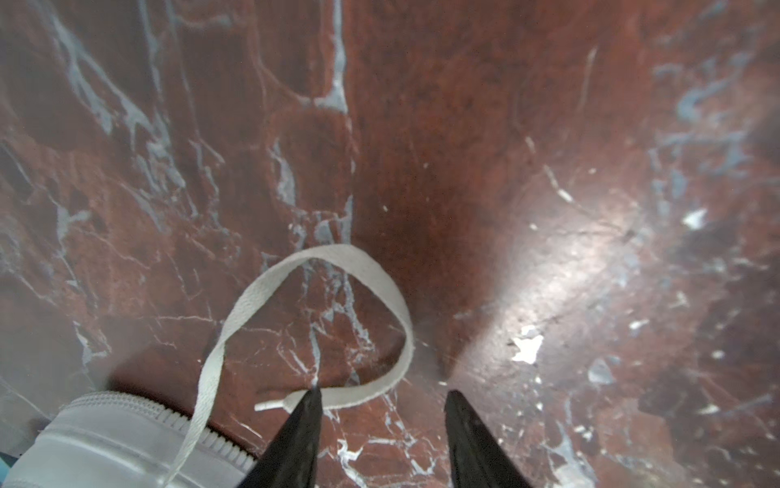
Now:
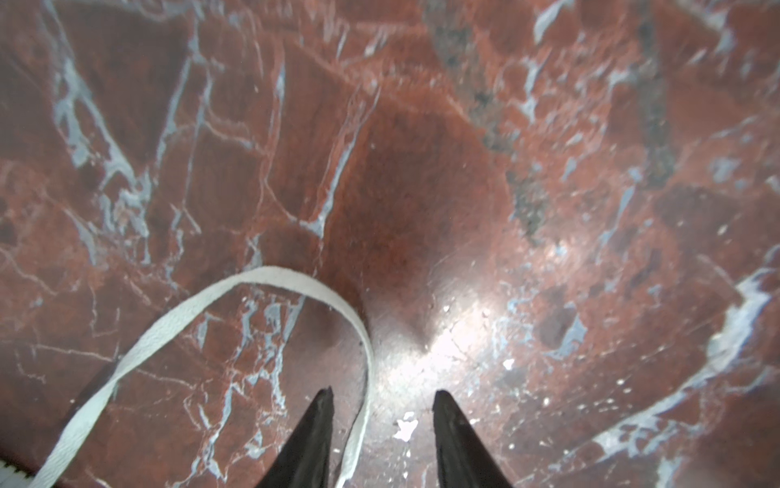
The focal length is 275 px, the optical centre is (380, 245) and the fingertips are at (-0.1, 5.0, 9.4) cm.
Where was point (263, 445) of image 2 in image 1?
[362, 384]
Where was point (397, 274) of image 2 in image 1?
[462, 126]
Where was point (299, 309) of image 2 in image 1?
[350, 220]
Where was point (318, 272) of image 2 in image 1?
[356, 164]
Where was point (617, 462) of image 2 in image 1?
out of view
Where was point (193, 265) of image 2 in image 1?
[232, 203]
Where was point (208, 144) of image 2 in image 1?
[190, 46]
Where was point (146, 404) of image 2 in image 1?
[249, 356]
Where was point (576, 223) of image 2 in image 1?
out of view
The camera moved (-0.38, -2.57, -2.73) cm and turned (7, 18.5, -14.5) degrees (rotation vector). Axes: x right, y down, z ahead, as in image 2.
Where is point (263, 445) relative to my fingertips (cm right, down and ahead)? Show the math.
Same point in image 1: (362, 384)
Lens distortion: small
Corrected for the turn = (362, 384) rotated by (-7, -18.5, 14.5) degrees = (216, 424)
Shift in x = 216 - 263 = -47 px
Pixels from centre = 216 - 380 = -164 px
Depth = (focal length · move right - pixels from centre · move ahead) / shift = (275 · (-0.38) - (-164) · (-2.73)) / (-47) = (-104.5 - 447.72) / (-47) = -552.22 / (-47) = 11.7 cm
Right of the camera ≈ -4.9 cm
Down from the camera ≈ 8.0 cm
From the fingertips = (right, down, depth) - fingertips = (-4.9, 8.0, 11.7) - (-0.1, 5.0, 9.4) = (-4.8, 3.0, 2.3) cm
Would the fingertips close on that exact spot? no
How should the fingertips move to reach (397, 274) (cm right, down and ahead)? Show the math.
Same point in image 1: (462, 126)
Lens distortion: small
Corrected for the turn = (462, 126) rotated by (-7, -18.5, 14.5) degrees = (391, 180)
Shift in y = 180 - 274 = -94 px
Pixels from centre = 180 - 245 = -65 px
Depth = (focal length · move down - pixels from centre · move ahead) / shift = (275 · (-2.57) - (-65) · (-2.73)) / (-94) = (-706.75 - 177.45) / (-94) = -884.2 / (-94) = 9.4 cm
Right of the camera = (x - centre x) · depth / focal length = (397 - 380) · 9.4 / 275 = 0.6 cm
Down from the camera = (y - centre y) · depth / focal length = (274 - 245) · 9.4 / 275 = 1.0 cm
From the fingertips = (right, down, depth) - fingertips = (0.6, 1.0, 9.4) - (-0.1, 5.0, 9.4) = (0.7, -4.0, 0.0) cm
Would the fingertips close on that exact spot? no
